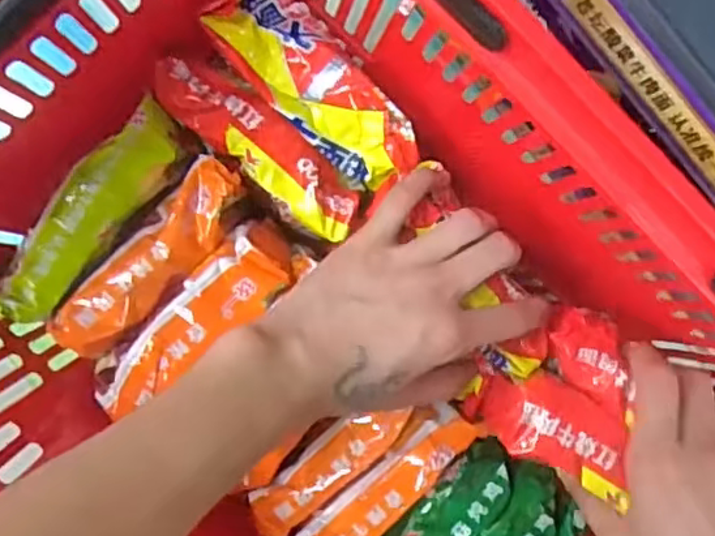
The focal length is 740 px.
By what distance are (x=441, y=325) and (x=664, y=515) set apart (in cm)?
13.8

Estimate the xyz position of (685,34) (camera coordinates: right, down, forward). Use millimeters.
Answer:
(175, -125, 389)

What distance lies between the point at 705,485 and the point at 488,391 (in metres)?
0.13

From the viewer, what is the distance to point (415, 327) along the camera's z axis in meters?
0.37

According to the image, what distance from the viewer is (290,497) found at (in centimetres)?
43.2

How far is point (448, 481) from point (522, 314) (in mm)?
119

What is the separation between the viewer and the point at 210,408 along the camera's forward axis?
1.020 feet

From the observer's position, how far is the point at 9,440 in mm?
361

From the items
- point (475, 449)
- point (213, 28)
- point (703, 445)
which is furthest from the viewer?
point (475, 449)

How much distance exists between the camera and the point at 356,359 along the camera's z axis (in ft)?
1.19

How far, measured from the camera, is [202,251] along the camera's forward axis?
0.43 m

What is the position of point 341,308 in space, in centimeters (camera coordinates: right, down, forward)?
(-0.8, 2.0, 37.5)

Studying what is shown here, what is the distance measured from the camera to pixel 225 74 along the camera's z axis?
42.4cm

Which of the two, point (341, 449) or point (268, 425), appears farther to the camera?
point (341, 449)

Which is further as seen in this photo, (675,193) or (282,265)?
(282,265)

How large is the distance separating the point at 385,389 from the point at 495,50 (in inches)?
6.87

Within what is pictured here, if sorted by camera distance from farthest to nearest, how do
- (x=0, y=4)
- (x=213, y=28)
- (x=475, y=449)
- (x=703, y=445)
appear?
(x=475, y=449) → (x=213, y=28) → (x=703, y=445) → (x=0, y=4)

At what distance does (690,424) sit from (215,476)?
0.778ft

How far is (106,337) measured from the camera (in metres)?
0.42

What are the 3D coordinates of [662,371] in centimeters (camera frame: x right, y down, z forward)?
(15.9, 5.4, 38.3)

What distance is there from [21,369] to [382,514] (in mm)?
220

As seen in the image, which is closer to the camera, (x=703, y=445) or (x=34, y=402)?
(x=703, y=445)

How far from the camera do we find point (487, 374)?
44.9 cm
